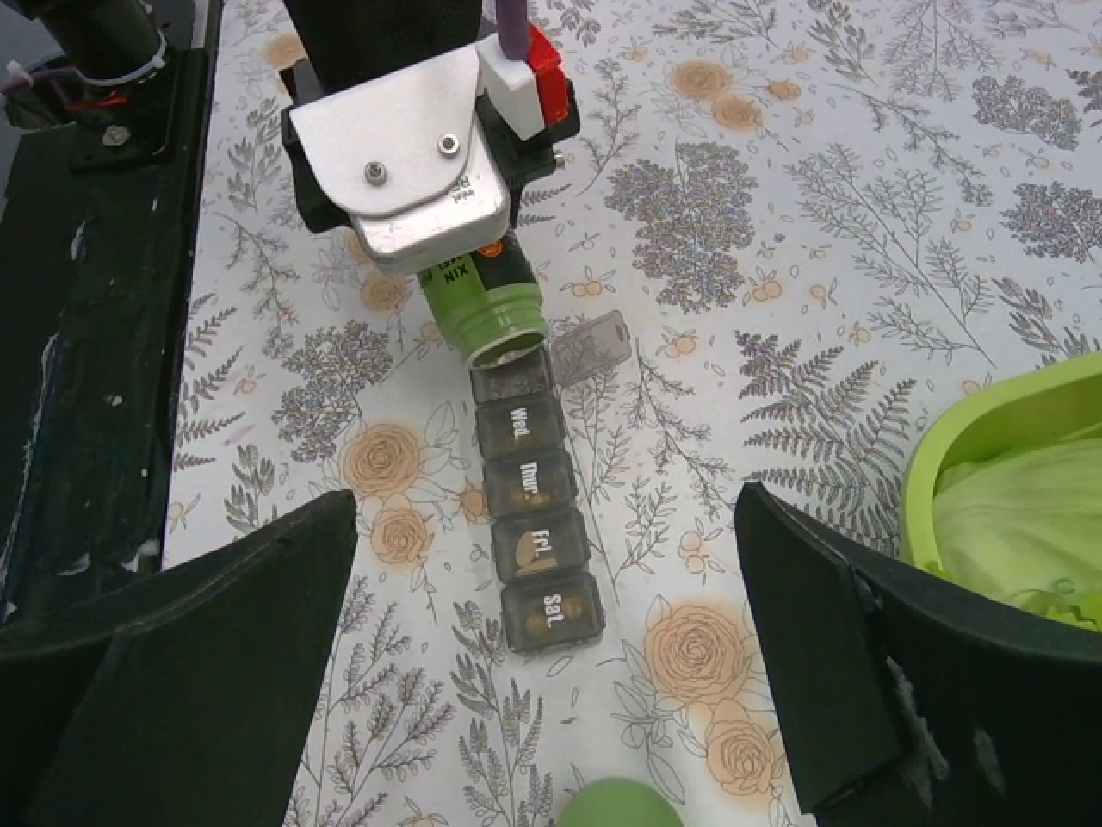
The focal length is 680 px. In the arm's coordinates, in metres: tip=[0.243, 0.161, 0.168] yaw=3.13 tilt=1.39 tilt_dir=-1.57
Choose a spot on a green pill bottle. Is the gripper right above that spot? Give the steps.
Green pill bottle: pixel (484, 293)
Spot straight below the gripper: (570, 639)
Error right in the picture ~ -0.033 m
Error up in the picture ~ 0.132 m
Picture right, in the arm's axes = (cos(yaw), sin(yaw)) = (cos(3.13), sin(3.13)) = (-1.000, 0.012)
Picture up, in the arm's axes = (-sin(yaw), cos(yaw)) = (-0.012, -1.000)
Move = error right * picture right + error up * picture up = -0.033 * (-1.000, 0.012) + 0.132 * (-0.012, -1.000) = (0.031, -0.132) m
New position = tip + move = (0.243, 0.161) + (0.031, -0.132) = (0.274, 0.029) m
Length of the move = sqrt(0.031**2 + (-0.132)**2) = 0.136 m
Lined up (within 0.02 m)? 0.136 >= 0.02, so no
